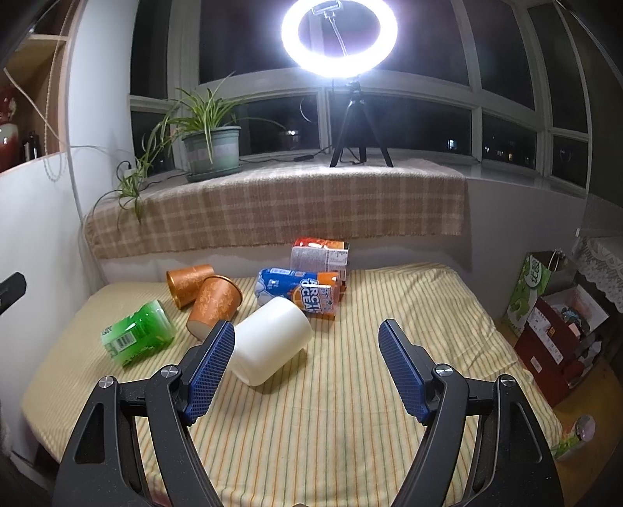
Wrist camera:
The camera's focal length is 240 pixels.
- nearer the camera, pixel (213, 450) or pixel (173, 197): Pixel (213, 450).
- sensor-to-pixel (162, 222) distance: 43 cm.
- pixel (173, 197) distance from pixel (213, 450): 43 cm.
